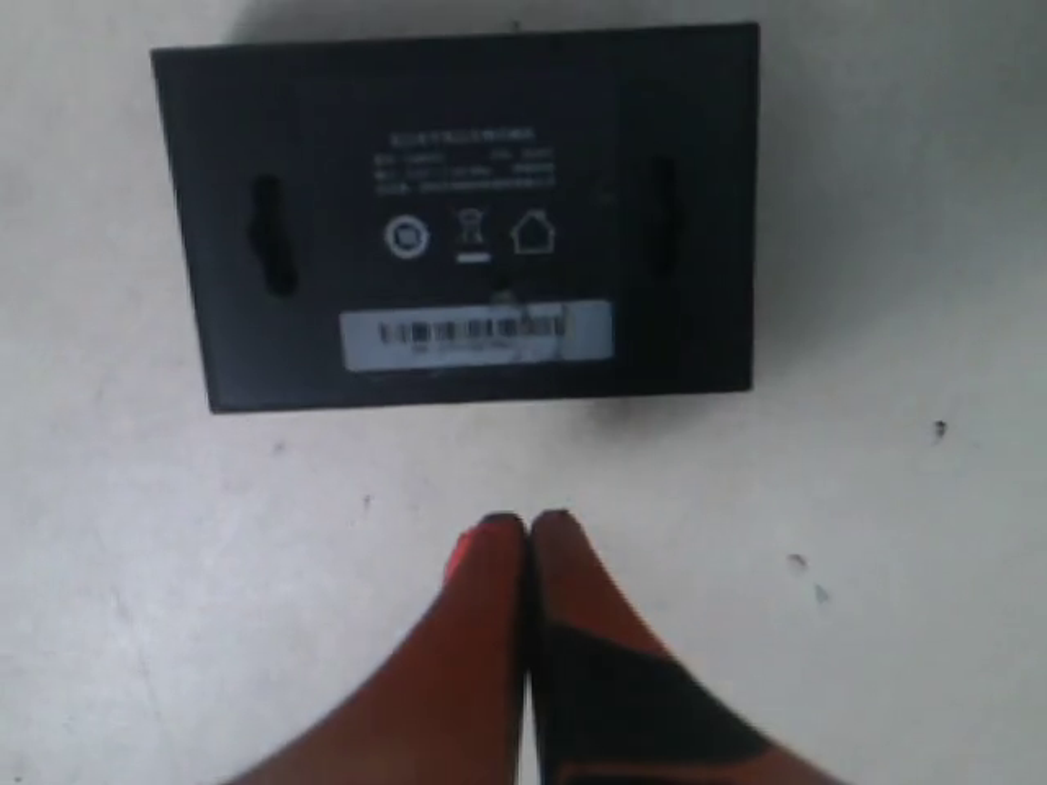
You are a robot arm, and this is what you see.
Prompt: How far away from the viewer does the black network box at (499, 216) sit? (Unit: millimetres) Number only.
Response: 110

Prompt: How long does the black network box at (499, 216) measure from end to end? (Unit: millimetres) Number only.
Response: 78

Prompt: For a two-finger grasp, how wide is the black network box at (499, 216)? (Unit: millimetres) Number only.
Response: 49

